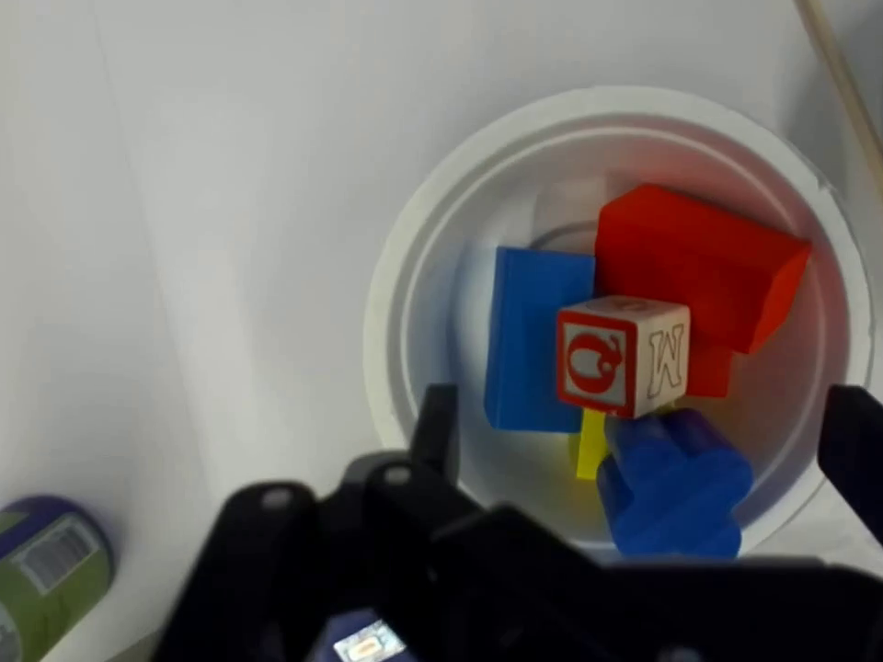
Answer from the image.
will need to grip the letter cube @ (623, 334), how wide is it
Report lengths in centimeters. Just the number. 4.2
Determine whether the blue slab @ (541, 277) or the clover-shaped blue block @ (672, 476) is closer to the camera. clover-shaped blue block
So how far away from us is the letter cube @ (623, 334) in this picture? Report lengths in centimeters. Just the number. 20.1
